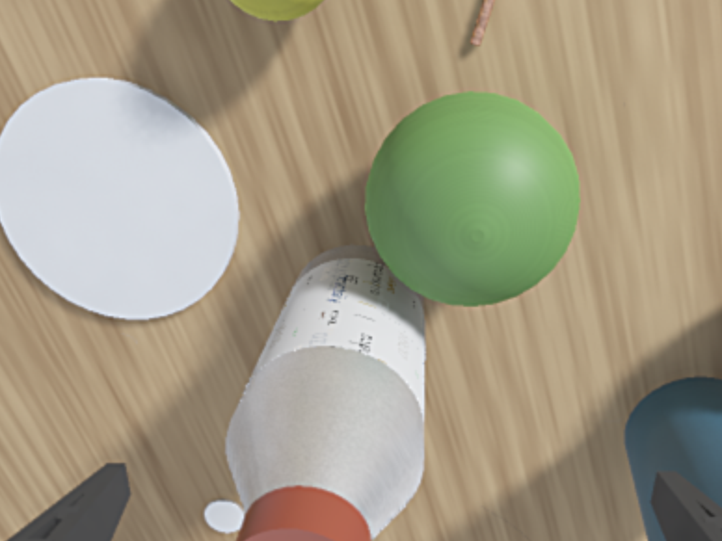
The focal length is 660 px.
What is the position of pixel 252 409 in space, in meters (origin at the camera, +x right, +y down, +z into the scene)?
(-0.027, 0.035, 0.165)

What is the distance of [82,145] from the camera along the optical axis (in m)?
0.244

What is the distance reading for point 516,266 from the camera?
0.602 feet

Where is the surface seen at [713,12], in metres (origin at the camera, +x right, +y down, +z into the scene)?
(0.114, -0.083, 0.212)

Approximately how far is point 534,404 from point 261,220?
0.445 feet

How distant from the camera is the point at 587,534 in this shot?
0.295 m

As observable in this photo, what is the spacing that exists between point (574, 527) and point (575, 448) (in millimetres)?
44

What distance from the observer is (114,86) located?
0.235 meters

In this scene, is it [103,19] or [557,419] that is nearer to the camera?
[103,19]

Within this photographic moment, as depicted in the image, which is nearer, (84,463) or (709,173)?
(709,173)

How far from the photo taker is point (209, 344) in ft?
0.903

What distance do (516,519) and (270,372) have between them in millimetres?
179

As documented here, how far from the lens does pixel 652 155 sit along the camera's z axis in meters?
0.230

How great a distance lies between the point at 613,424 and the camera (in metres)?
0.272

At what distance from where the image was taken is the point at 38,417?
0.297 meters

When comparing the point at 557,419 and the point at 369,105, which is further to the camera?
the point at 557,419

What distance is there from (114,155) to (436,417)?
16.5 centimetres

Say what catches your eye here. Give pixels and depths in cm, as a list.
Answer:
- coin [224,515]: 30.7 cm
- ball [473,199]: 17.5 cm
- coaster [116,197]: 25.0 cm
- bottle [326,441]: 15.2 cm
